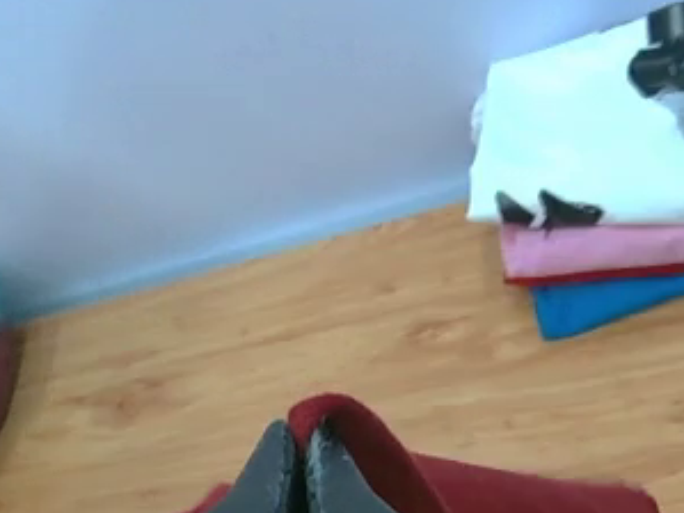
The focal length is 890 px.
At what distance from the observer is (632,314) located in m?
0.718

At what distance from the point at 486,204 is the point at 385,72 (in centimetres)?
19.2

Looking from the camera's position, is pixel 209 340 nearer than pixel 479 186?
No

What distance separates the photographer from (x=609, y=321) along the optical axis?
0.718 m

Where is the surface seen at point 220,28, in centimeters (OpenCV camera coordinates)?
(-10.5, -19.5, 77.8)

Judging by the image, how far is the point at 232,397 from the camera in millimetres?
821

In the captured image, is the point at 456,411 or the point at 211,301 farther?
the point at 211,301

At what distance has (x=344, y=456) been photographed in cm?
12.8

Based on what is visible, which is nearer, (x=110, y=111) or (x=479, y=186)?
(x=479, y=186)

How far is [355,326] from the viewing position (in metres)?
0.822

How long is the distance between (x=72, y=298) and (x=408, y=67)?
18.85 inches

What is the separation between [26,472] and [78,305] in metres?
0.216

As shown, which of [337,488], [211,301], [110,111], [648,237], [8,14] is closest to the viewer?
[337,488]

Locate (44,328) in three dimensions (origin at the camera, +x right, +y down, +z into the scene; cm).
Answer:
(-33.8, 8.2, 99.2)

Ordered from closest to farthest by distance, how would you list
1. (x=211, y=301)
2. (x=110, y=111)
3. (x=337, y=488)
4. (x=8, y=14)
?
(x=337, y=488) < (x=8, y=14) < (x=110, y=111) < (x=211, y=301)

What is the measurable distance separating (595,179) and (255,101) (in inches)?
12.83

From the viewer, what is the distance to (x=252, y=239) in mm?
953

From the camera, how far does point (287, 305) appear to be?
873 millimetres

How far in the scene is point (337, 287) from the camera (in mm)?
865

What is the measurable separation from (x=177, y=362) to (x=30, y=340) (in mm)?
219

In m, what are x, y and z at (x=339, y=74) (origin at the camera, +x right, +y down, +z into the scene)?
(-0.003, -0.162, 0.812)

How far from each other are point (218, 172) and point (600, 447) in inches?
17.98

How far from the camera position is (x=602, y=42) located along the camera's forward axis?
0.743 m
